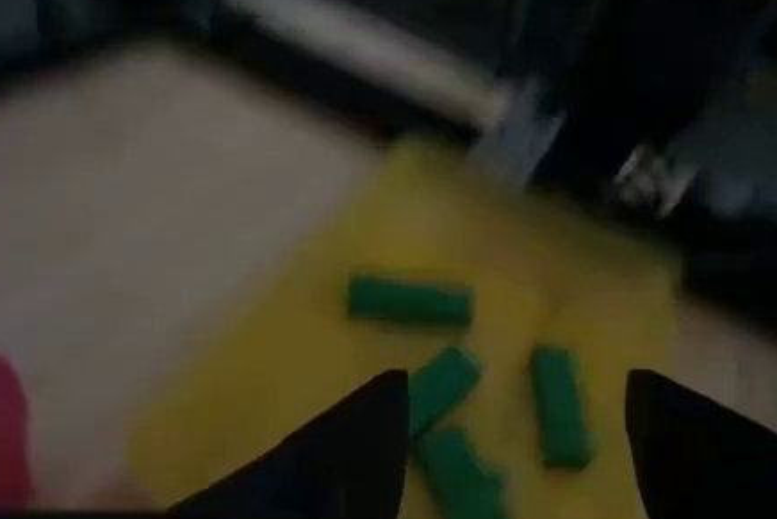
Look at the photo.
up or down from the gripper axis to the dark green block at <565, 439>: down
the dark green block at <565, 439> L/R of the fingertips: right
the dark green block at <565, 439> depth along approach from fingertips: 6 inches
